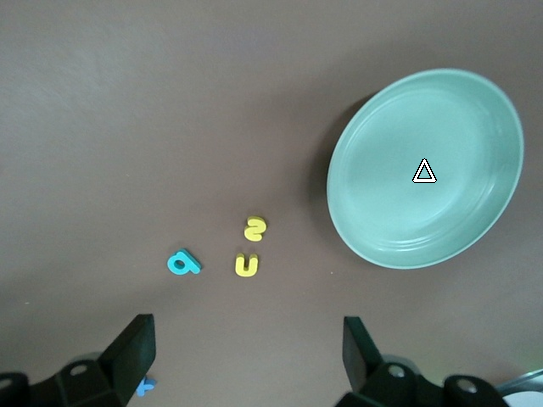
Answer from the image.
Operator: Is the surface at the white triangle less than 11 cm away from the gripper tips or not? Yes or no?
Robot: no
